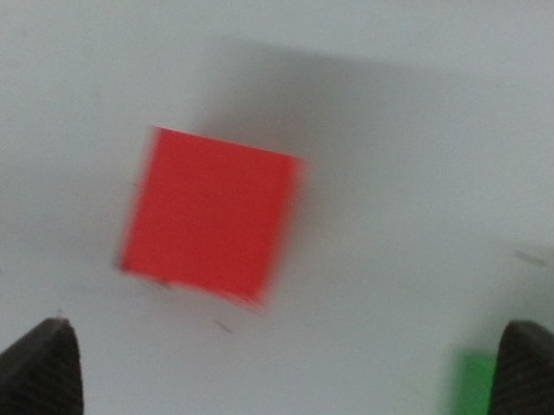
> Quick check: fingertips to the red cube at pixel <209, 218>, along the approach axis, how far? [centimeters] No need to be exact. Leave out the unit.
7
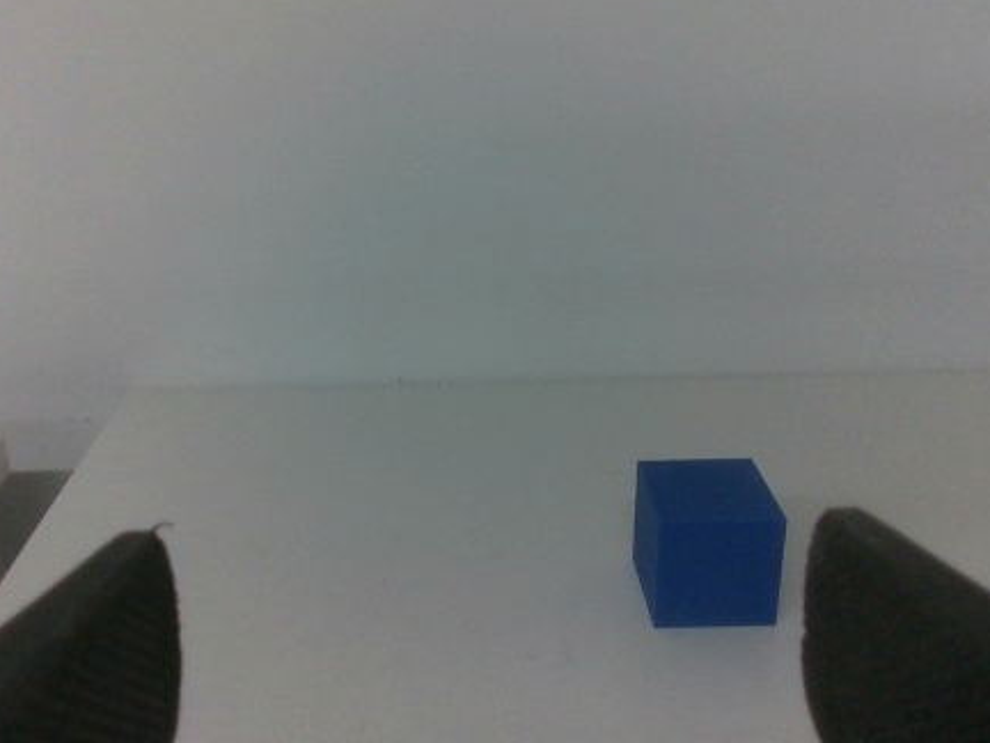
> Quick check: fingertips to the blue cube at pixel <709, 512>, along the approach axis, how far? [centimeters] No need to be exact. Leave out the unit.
26
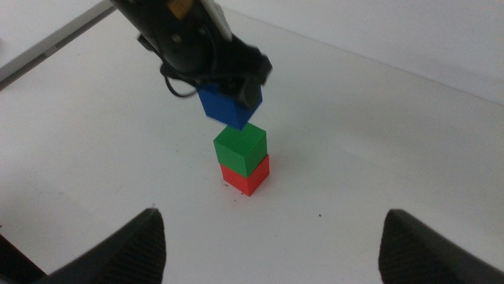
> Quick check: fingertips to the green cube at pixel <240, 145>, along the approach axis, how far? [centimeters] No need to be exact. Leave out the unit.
33
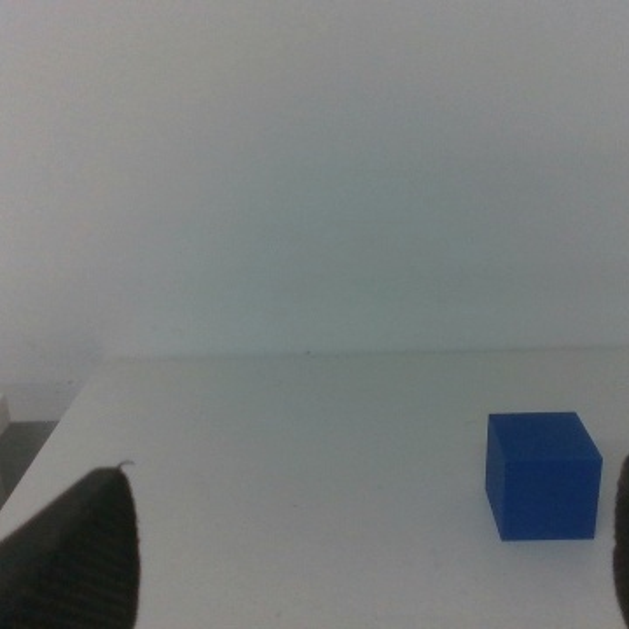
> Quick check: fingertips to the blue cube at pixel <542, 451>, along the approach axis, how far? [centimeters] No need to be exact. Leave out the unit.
26
